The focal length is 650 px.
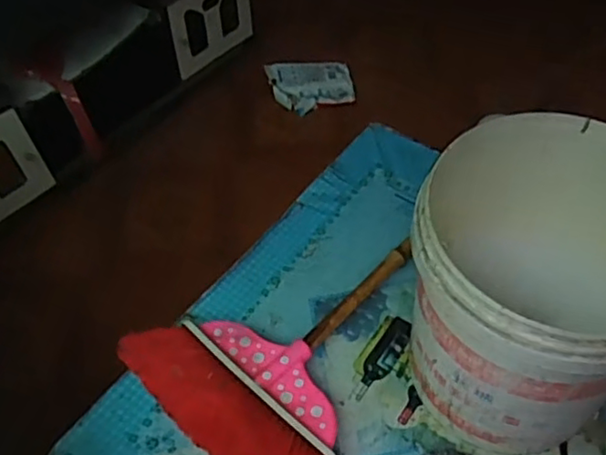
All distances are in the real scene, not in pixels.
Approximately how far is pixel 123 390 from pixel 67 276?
3.470 feet

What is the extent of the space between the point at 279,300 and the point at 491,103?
81.9 centimetres

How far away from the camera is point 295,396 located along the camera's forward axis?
0.825 metres

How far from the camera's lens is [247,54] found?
2177 mm

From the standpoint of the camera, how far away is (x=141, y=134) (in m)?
1.954

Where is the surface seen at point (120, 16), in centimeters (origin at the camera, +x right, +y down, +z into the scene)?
(-50.4, -58.4, 187.0)

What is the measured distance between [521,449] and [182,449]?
430 millimetres

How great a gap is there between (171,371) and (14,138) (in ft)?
3.749

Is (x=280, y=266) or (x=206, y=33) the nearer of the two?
(x=280, y=266)

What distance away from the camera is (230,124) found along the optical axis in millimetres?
2137

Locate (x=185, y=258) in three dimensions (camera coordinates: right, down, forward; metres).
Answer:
(-0.342, 0.091, 1.939)

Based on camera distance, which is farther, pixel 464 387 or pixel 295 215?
pixel 295 215

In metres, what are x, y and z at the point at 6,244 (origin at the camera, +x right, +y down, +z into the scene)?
(-0.779, 0.046, 1.784)

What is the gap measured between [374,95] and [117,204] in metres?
0.869

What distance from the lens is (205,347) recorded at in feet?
2.818

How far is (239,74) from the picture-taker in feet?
7.101

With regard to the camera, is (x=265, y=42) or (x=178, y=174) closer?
(x=178, y=174)

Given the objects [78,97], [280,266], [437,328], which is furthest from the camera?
[78,97]

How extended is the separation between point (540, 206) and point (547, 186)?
26 millimetres

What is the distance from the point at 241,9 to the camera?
208.8cm

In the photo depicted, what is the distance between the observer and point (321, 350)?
896 millimetres

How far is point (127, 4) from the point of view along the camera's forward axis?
1860mm

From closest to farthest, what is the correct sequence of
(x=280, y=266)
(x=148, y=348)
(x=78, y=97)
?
(x=148, y=348) < (x=280, y=266) < (x=78, y=97)
